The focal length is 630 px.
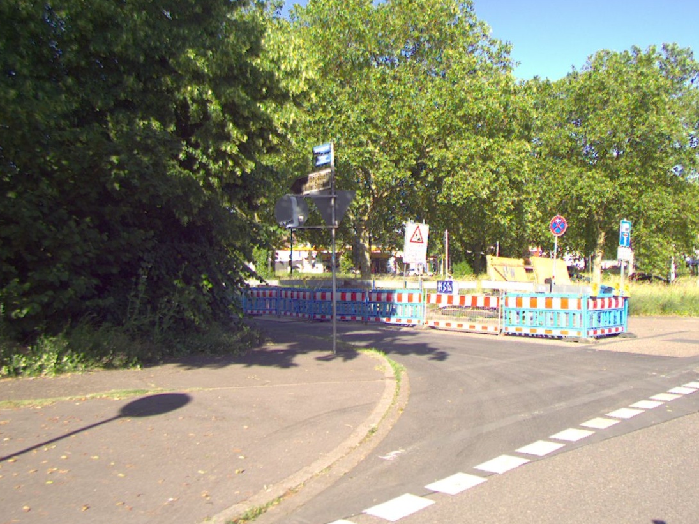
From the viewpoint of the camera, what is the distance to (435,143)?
29016mm

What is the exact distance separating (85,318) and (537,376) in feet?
23.0

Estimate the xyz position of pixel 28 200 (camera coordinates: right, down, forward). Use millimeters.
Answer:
(-4642, -862, 9018)

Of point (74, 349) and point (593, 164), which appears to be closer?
point (74, 349)

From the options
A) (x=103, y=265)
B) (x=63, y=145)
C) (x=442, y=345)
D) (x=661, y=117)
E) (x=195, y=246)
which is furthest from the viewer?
(x=661, y=117)

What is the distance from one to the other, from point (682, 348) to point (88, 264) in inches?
454

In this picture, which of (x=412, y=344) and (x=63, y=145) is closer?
(x=63, y=145)

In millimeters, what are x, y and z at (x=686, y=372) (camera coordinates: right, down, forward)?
(5207, 1646, 9958)

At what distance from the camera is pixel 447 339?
14678mm

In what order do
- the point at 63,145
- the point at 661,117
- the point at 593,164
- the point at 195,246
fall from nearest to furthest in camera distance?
the point at 63,145, the point at 195,246, the point at 661,117, the point at 593,164

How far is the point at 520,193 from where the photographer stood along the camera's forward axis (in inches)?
1317

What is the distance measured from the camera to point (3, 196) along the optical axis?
8940mm

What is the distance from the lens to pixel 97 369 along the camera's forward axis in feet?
26.8

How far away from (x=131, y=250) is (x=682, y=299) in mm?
19032

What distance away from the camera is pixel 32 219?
8.63 metres

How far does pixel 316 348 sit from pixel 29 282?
4913 millimetres

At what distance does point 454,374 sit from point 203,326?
4596mm

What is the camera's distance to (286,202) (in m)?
11.0

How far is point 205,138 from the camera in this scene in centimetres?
1055

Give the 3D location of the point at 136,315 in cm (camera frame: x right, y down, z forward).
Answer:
(-347, 84, 1019)

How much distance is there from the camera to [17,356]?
771 centimetres

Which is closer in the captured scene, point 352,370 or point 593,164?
point 352,370

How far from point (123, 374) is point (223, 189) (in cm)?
599
